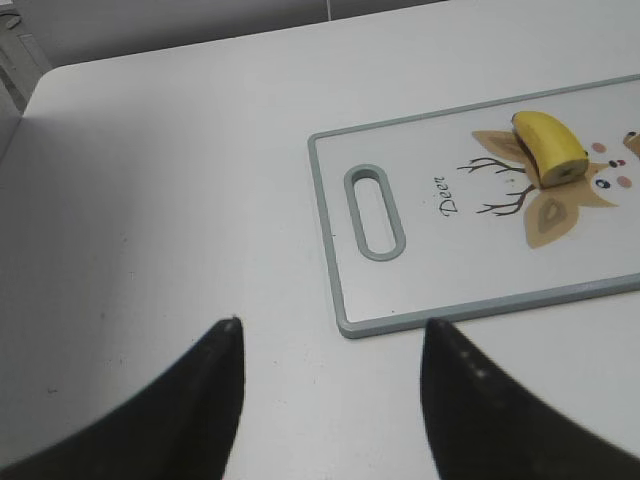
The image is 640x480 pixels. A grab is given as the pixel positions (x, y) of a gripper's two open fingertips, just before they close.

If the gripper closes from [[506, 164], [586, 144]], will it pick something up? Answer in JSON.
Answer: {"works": true}

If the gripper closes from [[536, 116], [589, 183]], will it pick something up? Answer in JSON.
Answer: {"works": true}

